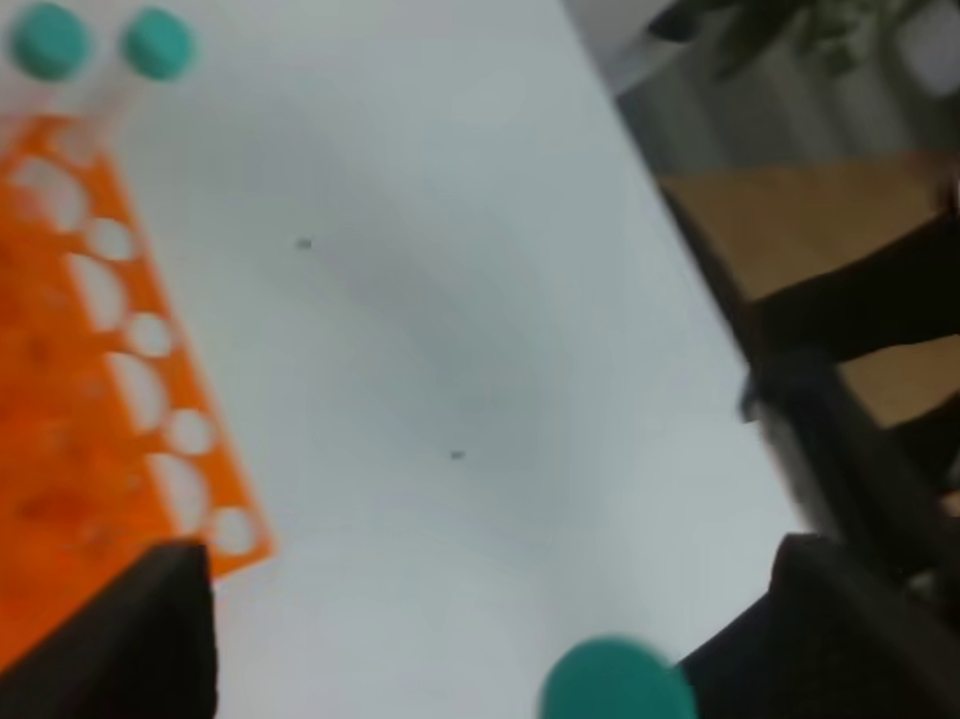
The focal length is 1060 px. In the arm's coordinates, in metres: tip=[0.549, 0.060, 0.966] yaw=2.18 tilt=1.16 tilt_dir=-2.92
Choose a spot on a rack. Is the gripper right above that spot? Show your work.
Rack: pixel (13, 366)
Where the gripper would land: below the picture
Error right in the picture: about -0.004 m
Error up in the picture: about 0.138 m
Picture right, in the arm's axes = (cos(yaw), sin(yaw)) = (cos(2.18), sin(2.18)) = (-0.572, 0.820)
Picture up, in the arm's axes = (-sin(yaw), cos(yaw)) = (-0.820, -0.572)
Move = error right * picture right + error up * picture up = -0.004 * (-0.572, 0.820) + 0.138 * (-0.820, -0.572) = (-0.111, -0.082) m
New position = tip + move = (0.549, 0.060) + (-0.111, -0.082) = (0.438, -0.022) m
Distance to move = sqrt((-0.111)^2 + (-0.082)^2) = 0.138 m
Lined up (within 0.02 m)? 0.138 >= 0.02, so no
